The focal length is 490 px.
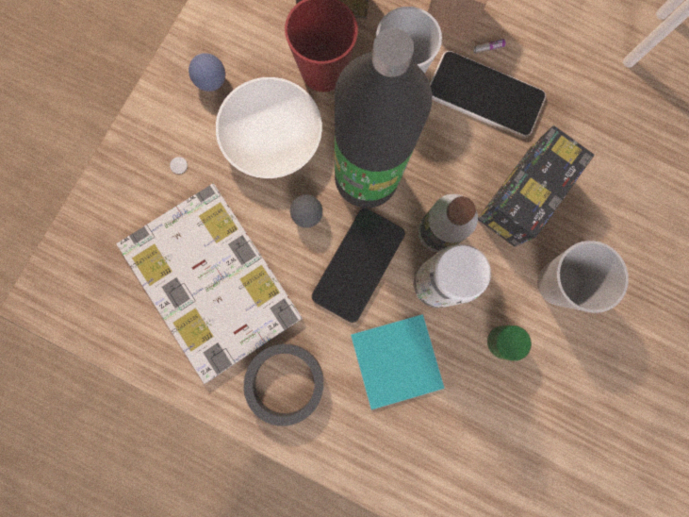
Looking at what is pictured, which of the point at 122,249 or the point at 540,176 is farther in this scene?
the point at 122,249

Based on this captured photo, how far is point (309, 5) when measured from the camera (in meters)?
0.611

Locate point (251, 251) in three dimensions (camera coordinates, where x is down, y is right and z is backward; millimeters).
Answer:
(-9, -121, -644)

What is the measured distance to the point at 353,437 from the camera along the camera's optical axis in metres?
0.624

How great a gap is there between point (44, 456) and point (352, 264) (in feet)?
3.592

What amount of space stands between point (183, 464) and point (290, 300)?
0.846 metres

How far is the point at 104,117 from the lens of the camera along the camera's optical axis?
54.49 inches

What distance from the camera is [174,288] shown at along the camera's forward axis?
635mm

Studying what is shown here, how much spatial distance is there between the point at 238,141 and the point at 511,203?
36.3cm

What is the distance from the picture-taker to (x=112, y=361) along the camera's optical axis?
63.2 centimetres

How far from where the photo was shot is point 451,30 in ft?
2.280

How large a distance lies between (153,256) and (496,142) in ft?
1.594

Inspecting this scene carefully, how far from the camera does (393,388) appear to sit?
630 millimetres

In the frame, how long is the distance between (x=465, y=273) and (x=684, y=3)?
42.4 centimetres

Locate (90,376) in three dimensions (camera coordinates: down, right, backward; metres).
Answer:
(0.307, -0.656, -1.283)

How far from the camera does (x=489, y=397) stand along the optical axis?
0.634 meters

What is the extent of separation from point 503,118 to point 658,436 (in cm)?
46.5

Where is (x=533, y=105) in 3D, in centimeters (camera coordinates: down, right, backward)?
(-21.3, 26.2, -68.4)

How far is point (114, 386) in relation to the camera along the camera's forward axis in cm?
128.1
